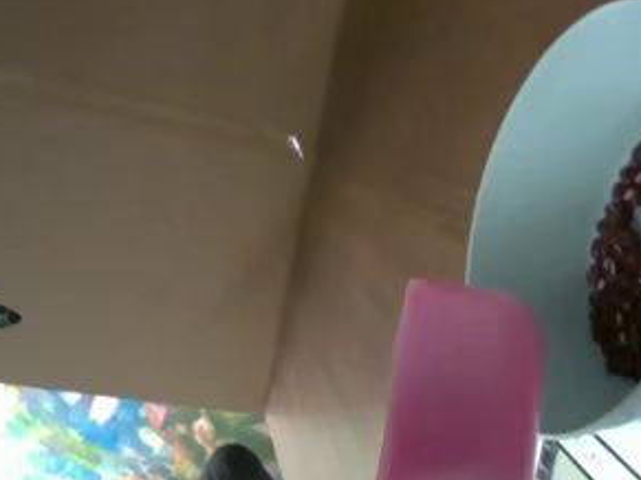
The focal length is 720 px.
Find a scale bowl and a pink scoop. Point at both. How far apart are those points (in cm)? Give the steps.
Scale bowl: at (635, 62), depth ≈ 20.9 cm
Pink scoop: at (468, 360), depth ≈ 10.8 cm
Gap in the image plane ≈ 10.1 cm
Depth gap = 20.9 - 10.8 = 10.1 cm
Total distance = √(gap in the image plane² + depth gap²) = √(10.1² + 10.1²) = 14.3 cm
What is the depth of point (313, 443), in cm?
77.2
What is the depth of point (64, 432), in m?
2.65
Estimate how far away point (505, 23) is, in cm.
46.0
